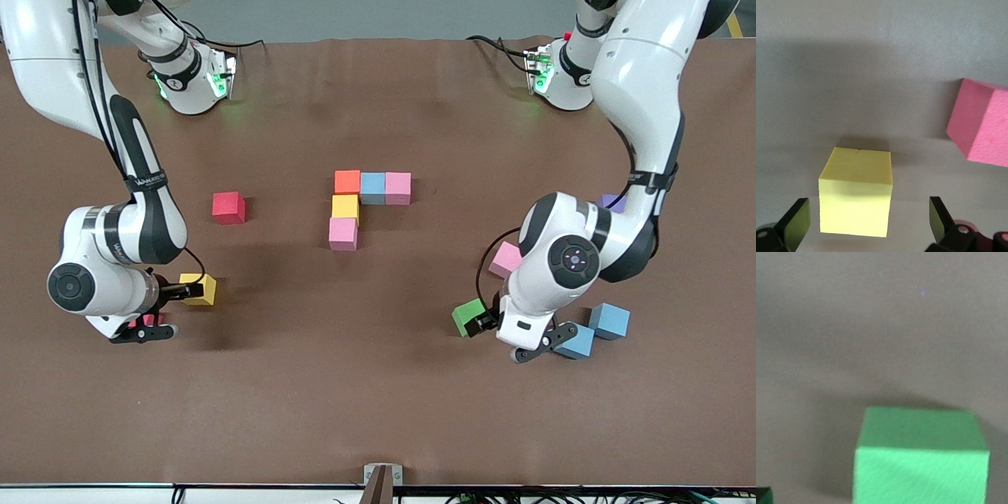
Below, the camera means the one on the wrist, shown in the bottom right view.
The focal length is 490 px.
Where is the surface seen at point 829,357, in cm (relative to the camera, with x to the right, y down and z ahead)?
(-2.8, -1.2, 27.4)

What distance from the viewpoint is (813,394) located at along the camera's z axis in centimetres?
27.9

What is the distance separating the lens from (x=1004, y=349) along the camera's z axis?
268 mm

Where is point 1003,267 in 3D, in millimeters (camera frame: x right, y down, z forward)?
(67, -61, 257)

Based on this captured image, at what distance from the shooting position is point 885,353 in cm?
27.2

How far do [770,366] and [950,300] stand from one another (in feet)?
0.345

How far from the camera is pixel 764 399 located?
28.1 centimetres

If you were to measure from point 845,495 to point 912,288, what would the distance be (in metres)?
0.127

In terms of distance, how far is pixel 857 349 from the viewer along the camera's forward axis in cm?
27.2

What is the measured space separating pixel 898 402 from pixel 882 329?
42 millimetres

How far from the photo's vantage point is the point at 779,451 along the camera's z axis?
11.36 inches

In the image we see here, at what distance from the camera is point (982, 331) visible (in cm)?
26.6

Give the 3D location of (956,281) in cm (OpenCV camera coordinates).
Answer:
(4.1, -5.3, 26.0)

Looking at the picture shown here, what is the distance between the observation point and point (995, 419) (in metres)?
0.278

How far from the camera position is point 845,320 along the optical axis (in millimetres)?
268
